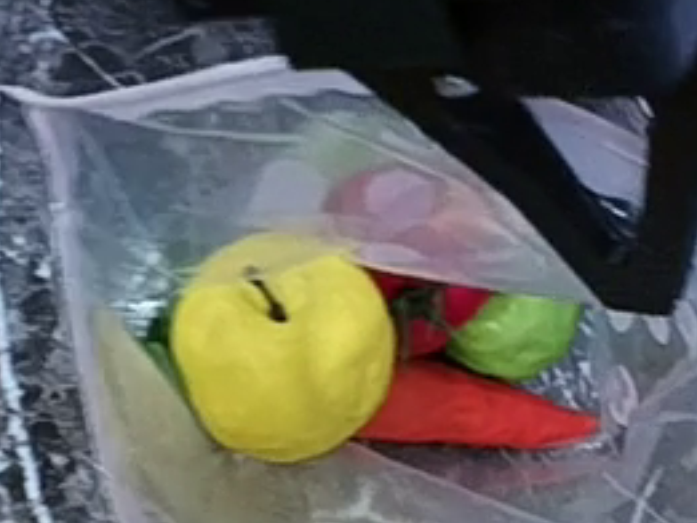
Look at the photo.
**Need depth of the spot at x=543, y=372 from the camera. Reply in plain English.**
Its depth is about 44.1 centimetres.

**Depth reading at the yellow fruit at pixel x=279, y=345? Reply in plain English.**
Roughly 29.0 centimetres.

**Distance between the spot at x=471, y=388 and the spot at x=22, y=406 please
Reply in plain English.**
~19.7 centimetres

**Depth comparison between the spot at x=22, y=406 and the spot at x=9, y=94: which is farther? Reply in plain English.**
The spot at x=9, y=94.

**Give me the depth of the spot at x=554, y=401. Reply in plain English.**
Estimated at 43.8 centimetres.

**How far does the spot at x=9, y=94 sit from the yellow fruit at pixel x=279, y=345? Reply in plain English.**
Roughly 24.1 centimetres.

**How much farther from the viewer is the spot at x=471, y=388 than the spot at x=385, y=17? Reply in plain English.**
About 30.3 centimetres further away.

**How far would I have to move to get from the spot at x=540, y=302 to the spot at x=554, y=401 in a straight line? Reply in plain English.**
7.6 centimetres

